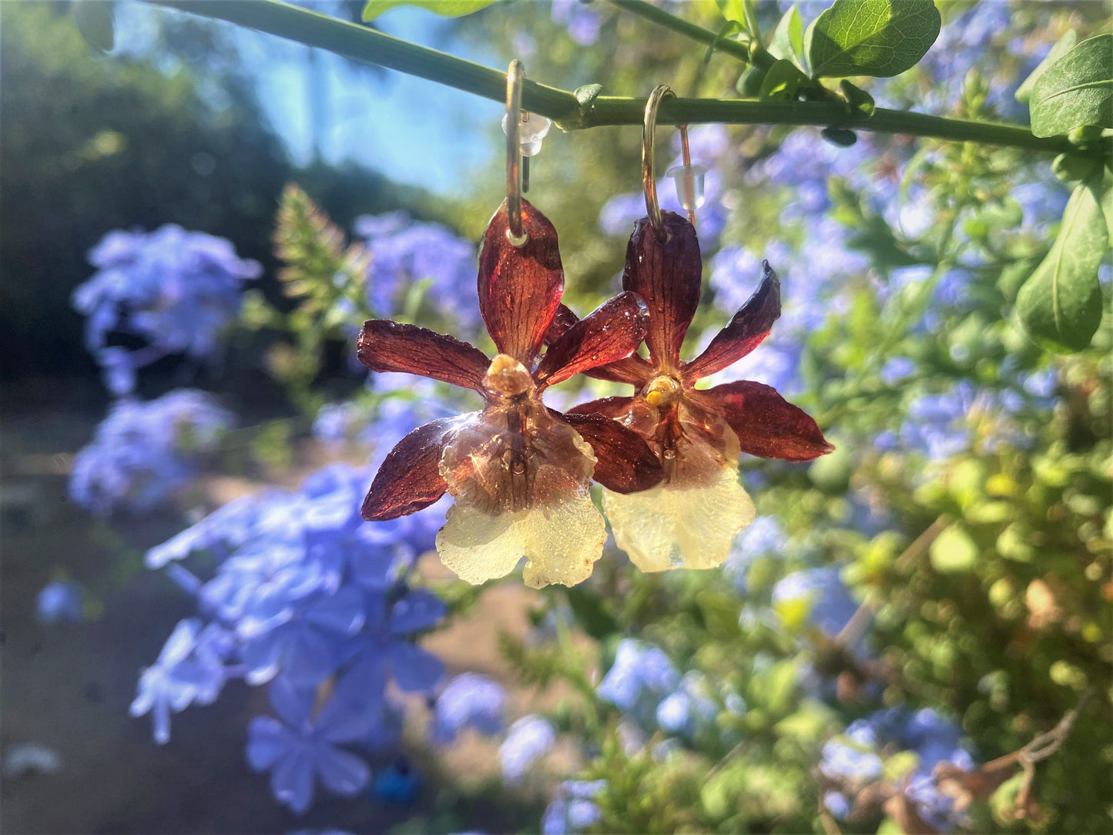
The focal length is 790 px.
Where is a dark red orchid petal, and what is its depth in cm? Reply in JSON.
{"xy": [519, 283], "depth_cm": 9.0}
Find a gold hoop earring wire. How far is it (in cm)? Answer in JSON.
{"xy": [513, 152], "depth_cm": 8.3}
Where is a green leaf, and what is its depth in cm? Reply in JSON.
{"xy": [1067, 279], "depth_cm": 10.7}
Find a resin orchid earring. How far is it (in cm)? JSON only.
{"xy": [514, 427], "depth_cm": 9.0}
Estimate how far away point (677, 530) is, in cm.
9.1
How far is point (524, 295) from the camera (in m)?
0.09
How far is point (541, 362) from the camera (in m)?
0.09
